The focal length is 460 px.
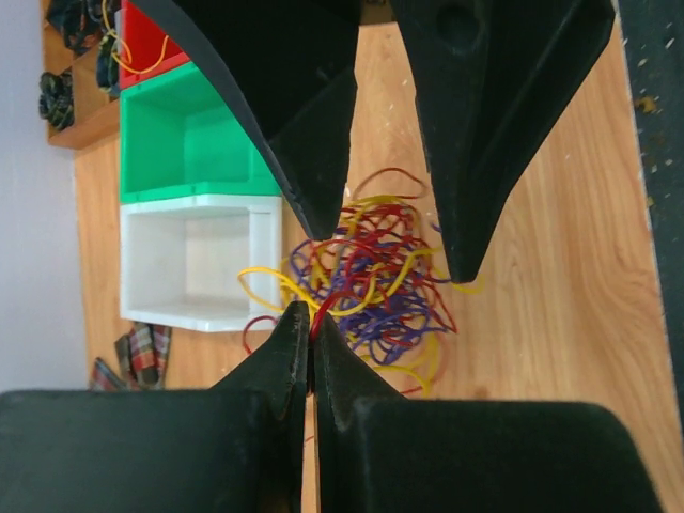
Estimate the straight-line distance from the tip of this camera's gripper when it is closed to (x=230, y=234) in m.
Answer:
0.36

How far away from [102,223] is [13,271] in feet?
0.43

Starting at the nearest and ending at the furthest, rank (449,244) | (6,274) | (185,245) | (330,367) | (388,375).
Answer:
(330,367), (449,244), (388,375), (185,245), (6,274)

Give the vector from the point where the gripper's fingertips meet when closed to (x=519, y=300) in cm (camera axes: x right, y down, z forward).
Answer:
(13.4, 1.1, 18.1)

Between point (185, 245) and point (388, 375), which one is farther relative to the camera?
point (185, 245)

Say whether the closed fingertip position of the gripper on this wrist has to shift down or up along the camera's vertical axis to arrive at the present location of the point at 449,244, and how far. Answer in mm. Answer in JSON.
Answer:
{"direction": "up", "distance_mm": 23}

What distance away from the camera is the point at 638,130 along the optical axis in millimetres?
298

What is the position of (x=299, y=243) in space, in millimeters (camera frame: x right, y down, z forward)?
(-41, -13, 435)

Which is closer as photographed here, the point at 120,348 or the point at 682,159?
the point at 682,159

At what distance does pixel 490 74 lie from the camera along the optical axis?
0.331 feet

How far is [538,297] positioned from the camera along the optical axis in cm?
32.3

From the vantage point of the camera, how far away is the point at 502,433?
0.111ft

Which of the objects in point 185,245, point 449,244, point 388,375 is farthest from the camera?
point 185,245

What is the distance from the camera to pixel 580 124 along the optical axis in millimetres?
309

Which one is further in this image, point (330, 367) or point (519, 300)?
point (519, 300)

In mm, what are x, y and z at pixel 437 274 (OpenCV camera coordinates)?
(73, 14, 363)

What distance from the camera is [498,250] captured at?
13.31 inches

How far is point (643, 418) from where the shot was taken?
0.29 meters

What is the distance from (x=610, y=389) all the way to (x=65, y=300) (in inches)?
26.76

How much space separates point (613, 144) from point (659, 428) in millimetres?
175

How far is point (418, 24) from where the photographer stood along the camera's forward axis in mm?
90

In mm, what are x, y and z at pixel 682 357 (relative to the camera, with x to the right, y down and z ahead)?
(208, 62, 292)

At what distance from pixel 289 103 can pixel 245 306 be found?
1.189ft

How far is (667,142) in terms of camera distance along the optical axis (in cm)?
29.1

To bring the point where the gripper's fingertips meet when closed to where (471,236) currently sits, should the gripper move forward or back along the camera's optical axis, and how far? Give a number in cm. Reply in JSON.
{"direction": "back", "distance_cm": 2.3}

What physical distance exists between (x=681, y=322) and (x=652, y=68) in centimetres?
15.7

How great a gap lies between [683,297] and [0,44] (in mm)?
831
